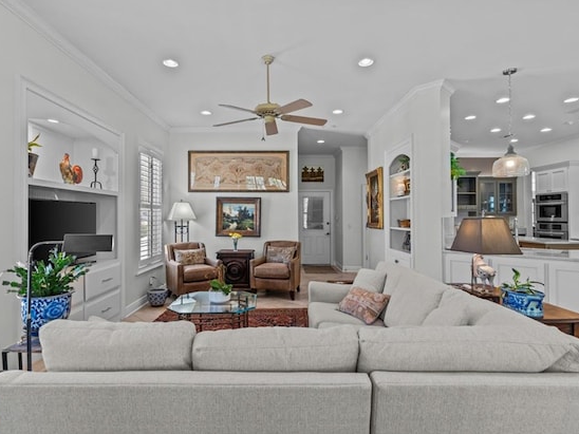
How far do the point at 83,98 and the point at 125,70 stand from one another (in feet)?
1.82

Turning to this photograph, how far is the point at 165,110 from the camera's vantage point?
4899mm

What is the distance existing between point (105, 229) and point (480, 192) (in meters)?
8.23

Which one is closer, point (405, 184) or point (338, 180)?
point (405, 184)

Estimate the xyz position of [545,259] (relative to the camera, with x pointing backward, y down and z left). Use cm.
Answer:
(-356, 44, -267)

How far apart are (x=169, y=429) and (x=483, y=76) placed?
177 inches

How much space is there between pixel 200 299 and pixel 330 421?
8.17ft

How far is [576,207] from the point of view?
6473 mm

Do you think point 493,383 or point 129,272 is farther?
point 129,272

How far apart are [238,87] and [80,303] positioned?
3.03 meters

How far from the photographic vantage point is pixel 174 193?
589 cm

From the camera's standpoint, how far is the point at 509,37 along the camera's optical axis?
9.94 feet

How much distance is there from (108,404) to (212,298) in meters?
2.14

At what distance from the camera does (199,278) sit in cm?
481

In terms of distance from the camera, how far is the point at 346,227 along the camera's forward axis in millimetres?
7679

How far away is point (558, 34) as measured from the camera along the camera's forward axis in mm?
3004

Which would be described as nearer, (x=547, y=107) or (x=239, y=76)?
(x=239, y=76)

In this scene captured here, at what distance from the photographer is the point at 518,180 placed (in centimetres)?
830

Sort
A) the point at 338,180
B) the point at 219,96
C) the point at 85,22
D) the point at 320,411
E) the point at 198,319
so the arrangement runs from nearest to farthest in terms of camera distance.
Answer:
the point at 320,411 → the point at 85,22 → the point at 198,319 → the point at 219,96 → the point at 338,180

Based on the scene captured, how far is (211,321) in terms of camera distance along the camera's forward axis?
3.67 metres

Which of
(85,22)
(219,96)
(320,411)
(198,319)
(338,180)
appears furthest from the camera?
(338,180)

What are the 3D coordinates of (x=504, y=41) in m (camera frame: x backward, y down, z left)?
(-3.11, -1.62, -1.98)

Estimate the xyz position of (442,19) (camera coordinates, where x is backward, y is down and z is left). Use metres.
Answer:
(-2.73, -1.62, -1.24)
